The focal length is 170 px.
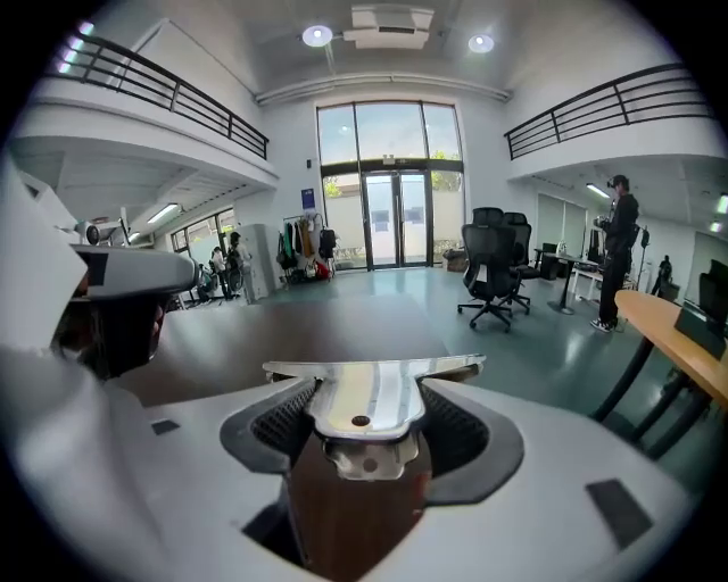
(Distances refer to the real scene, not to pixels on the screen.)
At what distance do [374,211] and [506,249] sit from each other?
10.995 ft

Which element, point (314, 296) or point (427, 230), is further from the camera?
point (427, 230)

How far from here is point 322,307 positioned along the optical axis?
0.513 m

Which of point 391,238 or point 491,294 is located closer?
point 491,294

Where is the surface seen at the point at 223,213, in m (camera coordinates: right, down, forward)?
(-3.981, -2.249, 3.657)

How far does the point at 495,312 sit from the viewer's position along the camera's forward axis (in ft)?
5.201

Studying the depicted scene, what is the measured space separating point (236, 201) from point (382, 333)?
516.6cm

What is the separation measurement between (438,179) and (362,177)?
1.904 m

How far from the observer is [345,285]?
11.303 feet

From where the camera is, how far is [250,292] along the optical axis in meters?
3.537

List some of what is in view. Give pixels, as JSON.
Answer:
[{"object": "metal clip", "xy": [366, 395]}]

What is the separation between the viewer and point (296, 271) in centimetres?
390.1

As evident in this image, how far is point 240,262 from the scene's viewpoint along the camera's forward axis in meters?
3.243

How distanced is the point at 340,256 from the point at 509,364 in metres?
4.037

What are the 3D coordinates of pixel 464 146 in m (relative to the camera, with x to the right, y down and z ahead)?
(2.403, -3.680, 3.117)

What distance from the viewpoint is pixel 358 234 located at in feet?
13.608

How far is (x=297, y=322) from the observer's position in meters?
0.448

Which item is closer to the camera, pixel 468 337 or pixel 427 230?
pixel 468 337
